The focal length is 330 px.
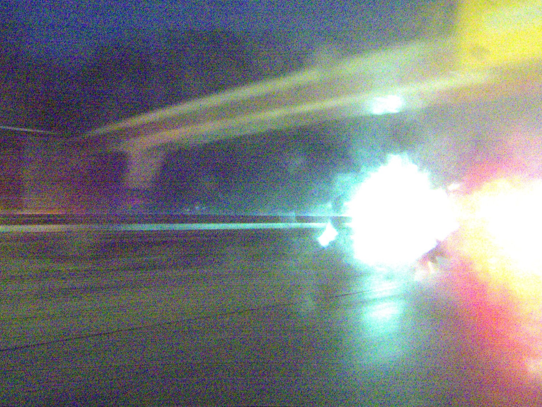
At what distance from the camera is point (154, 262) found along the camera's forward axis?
343 inches

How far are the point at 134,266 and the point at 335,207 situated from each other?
114ft

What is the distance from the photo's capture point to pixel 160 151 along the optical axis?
90.4 feet

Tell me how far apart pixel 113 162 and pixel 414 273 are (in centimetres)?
3718

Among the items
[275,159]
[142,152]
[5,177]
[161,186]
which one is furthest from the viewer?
[275,159]

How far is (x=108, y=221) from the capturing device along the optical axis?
34.6 feet

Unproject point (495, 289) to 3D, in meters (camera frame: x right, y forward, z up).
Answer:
(4.29, 6.48, -1.58)

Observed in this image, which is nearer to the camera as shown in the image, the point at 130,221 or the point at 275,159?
the point at 130,221

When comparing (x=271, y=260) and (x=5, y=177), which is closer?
(x=271, y=260)

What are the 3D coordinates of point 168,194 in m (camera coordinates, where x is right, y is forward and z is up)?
(-10.91, 35.20, 0.94)

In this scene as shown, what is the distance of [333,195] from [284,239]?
101 feet

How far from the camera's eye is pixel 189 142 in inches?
979

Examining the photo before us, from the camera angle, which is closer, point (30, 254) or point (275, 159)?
point (30, 254)

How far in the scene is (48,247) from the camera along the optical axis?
27.1ft

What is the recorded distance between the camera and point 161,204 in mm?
29183

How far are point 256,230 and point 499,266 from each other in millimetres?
7050

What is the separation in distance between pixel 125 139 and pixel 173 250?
21.4 meters

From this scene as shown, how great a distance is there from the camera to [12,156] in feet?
43.6

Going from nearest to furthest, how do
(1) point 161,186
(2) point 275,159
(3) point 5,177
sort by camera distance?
(3) point 5,177 < (1) point 161,186 < (2) point 275,159

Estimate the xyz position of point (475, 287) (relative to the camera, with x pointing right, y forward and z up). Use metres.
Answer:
(3.95, 6.53, -1.56)

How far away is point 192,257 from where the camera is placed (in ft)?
30.6

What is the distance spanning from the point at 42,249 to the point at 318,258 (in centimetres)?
729

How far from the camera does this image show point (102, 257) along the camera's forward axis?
27.3 ft
